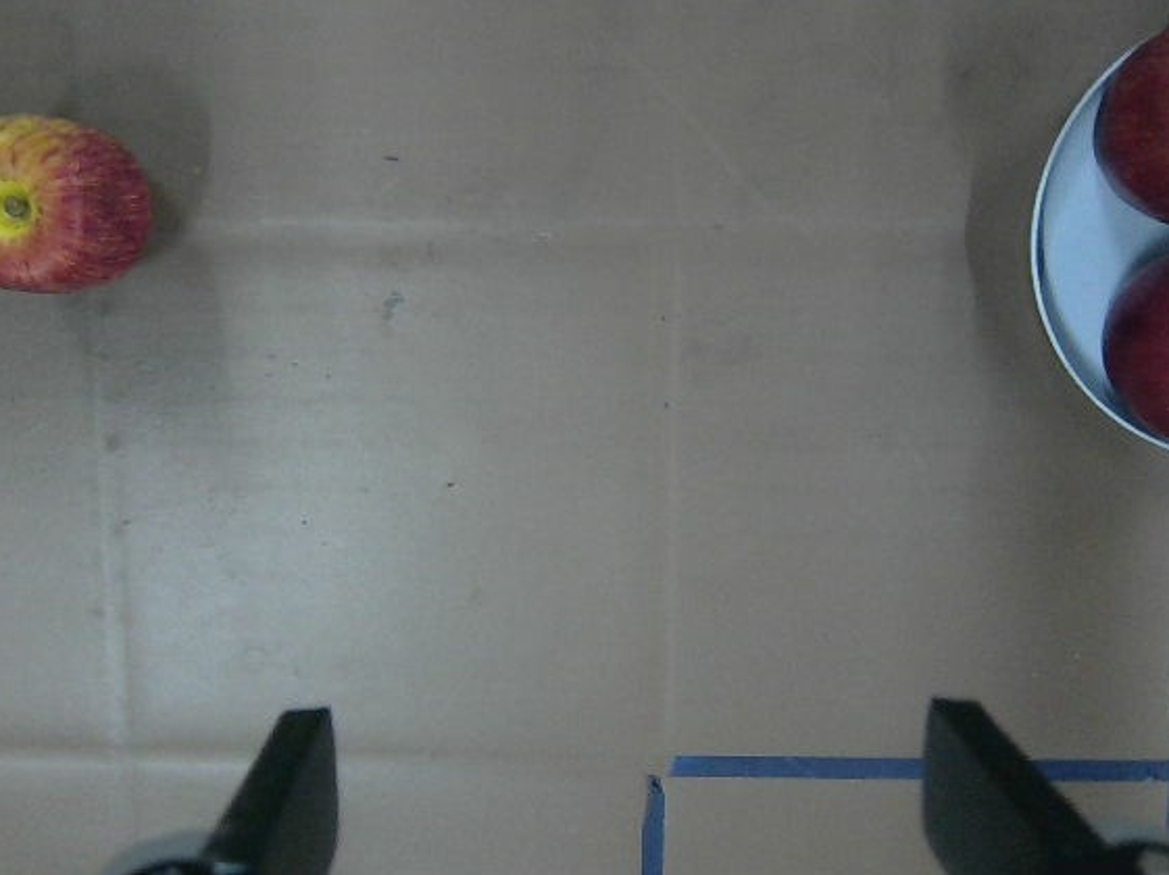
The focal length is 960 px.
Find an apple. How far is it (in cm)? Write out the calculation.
Position in the image: (44, 201)
Opposite edges: (46, 117), (46, 292)
Size in the image = 292 - 117 = 175 px
True size: about 6.5 cm
Depth = focal length * true size / size in the image = 960 * 6.5 / 175 = 35.7 cm
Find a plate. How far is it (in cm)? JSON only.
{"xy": [1086, 238], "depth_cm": 39.4}
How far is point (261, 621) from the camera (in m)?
0.427
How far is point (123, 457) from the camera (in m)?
0.420
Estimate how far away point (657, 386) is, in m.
0.412
